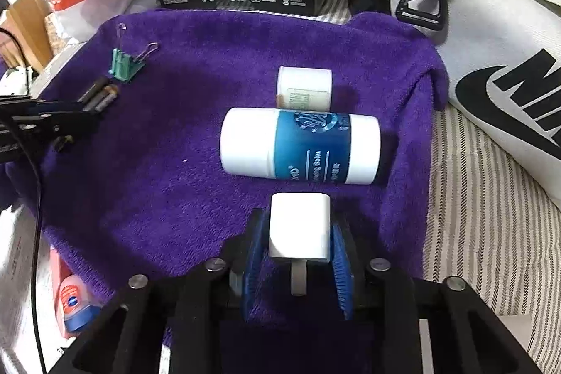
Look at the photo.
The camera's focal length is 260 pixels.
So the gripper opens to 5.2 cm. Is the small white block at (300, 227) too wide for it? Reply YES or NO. NO
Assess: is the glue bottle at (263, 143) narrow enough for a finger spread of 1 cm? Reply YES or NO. NO
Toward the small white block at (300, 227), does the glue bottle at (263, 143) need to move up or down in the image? Down
